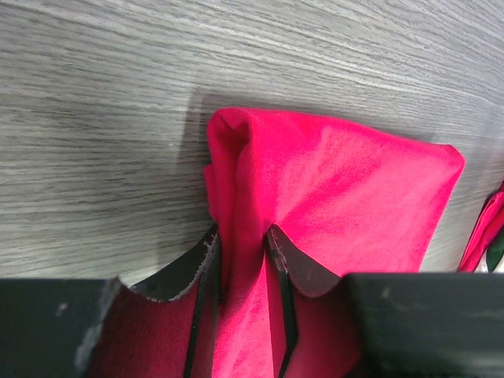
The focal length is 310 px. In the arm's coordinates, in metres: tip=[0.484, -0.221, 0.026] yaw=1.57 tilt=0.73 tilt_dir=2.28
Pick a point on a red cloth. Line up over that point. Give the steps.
Red cloth: pixel (245, 237)
Where the gripper would land: (234, 220)
Gap right in the picture: about -0.009 m, after correcting for the viewing angle (in raw pixels, the point is right of the landing spot)
Gap up in the picture: about 0.005 m, after correcting for the viewing angle (in raw pixels, the point is below the landing spot)
Picture right, in the arm's axes = (cos(yaw), sin(yaw)) = (cos(1.57), sin(1.57)) = (0.001, 1.000)
Picture up, in the arm's axes = (-sin(yaw), cos(yaw)) = (-1.000, 0.001)
Move = gap right * picture right + gap up * picture up = -0.009 * (0.001, 1.000) + 0.005 * (-1.000, 0.001) = (-0.005, -0.009) m
Target = tip + move = (0.484, -0.221) + (-0.005, -0.009) = (0.479, -0.230) m
Length of the move = sqrt((-0.005)^2 + (-0.009)^2) = 0.010 m
Lined up to begin with (within 0.02 m)? 0.010 < 0.02, so yes
